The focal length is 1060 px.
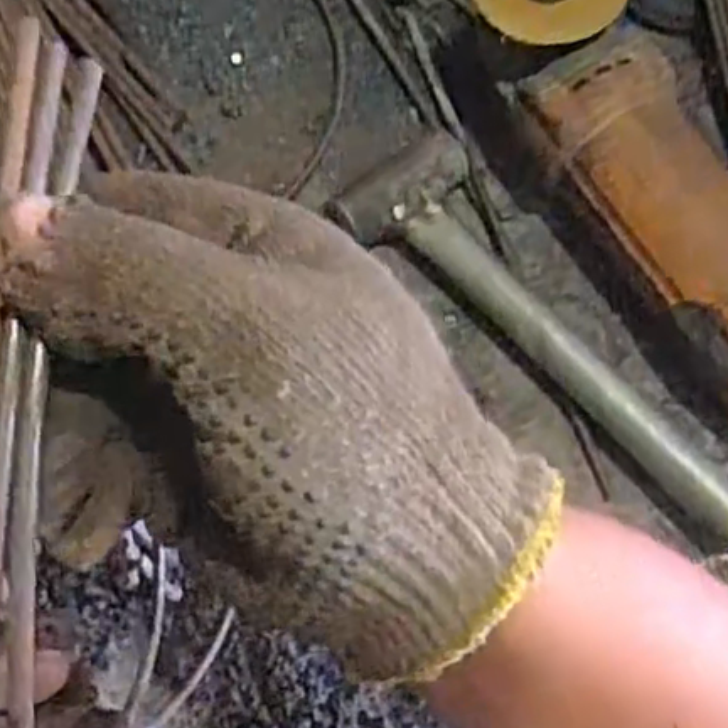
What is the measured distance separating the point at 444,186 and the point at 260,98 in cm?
12.0

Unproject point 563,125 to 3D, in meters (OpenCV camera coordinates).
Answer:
(0.090, -0.107, 0.485)

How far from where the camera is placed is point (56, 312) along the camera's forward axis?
20.2cm

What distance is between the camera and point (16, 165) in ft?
0.719

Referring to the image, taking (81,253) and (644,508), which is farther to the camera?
(644,508)

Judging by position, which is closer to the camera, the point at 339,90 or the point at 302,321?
the point at 302,321

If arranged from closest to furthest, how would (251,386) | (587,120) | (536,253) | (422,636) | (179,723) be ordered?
(251,386), (422,636), (179,723), (587,120), (536,253)

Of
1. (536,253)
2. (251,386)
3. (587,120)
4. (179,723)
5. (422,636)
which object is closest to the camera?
(251,386)

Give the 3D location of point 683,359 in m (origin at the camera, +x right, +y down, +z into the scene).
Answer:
(0.150, -0.002, 0.500)

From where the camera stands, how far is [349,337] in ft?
0.687

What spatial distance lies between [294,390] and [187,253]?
35 mm

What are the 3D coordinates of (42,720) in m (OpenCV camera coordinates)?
(-0.074, 0.082, 0.237)

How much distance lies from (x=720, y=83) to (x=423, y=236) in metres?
0.180

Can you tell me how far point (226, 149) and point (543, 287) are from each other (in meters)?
0.179

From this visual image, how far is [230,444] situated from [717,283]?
0.311 meters

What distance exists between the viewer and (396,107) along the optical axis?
0.567 metres

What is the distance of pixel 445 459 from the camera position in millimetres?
218

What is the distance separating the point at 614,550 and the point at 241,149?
0.369 meters

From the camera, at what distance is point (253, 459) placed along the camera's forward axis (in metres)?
0.203

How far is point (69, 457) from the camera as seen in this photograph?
0.711 ft

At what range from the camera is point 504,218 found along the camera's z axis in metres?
0.542

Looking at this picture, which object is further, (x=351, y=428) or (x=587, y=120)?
(x=587, y=120)

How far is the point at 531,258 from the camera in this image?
20.92 inches
